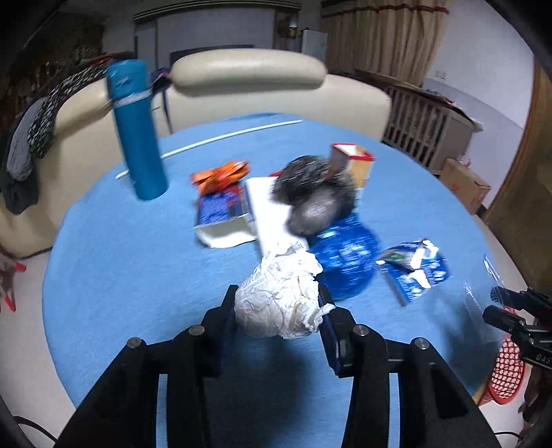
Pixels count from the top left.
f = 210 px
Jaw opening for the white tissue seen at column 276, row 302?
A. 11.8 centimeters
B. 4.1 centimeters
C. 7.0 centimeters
B
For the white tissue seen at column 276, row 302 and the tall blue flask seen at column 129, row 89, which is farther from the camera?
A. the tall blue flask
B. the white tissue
A
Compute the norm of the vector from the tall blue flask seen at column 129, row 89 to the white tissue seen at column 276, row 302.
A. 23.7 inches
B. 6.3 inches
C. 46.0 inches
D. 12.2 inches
D
